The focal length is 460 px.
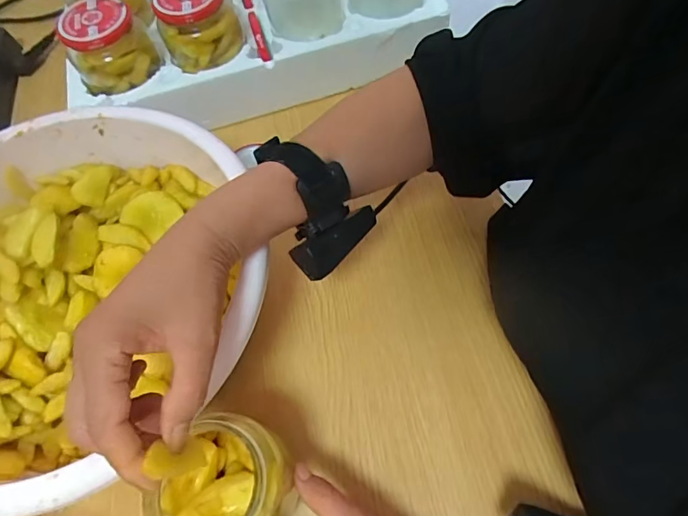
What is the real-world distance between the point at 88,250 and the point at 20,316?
0.071m

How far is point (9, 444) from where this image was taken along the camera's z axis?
347mm

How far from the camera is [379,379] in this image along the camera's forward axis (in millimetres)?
401

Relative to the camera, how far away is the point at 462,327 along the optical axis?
420 mm

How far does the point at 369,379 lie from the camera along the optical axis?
15.80 inches

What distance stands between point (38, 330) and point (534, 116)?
0.442 m

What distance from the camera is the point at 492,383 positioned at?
0.396 metres

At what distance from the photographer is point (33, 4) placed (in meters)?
0.634

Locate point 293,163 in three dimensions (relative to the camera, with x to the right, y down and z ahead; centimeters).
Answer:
(-3.4, -6.4, 30.5)

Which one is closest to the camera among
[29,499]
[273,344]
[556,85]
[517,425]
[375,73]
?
[29,499]

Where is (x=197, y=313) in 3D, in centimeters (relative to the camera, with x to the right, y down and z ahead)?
(-8.0, 3.0, 25.8)

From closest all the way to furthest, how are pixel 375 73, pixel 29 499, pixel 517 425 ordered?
pixel 29 499 → pixel 517 425 → pixel 375 73

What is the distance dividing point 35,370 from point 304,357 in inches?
8.40

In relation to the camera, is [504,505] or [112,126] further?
[112,126]

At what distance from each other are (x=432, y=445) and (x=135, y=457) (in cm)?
22.9

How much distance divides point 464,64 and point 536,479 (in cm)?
32.0

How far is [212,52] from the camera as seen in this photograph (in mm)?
478

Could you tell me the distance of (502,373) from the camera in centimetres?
40.0

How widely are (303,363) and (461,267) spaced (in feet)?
0.576

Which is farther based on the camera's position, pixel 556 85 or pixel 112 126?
pixel 112 126

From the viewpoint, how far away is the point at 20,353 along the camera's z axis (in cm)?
37.3

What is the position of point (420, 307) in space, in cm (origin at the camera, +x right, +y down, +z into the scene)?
(7.3, 4.5, 43.1)
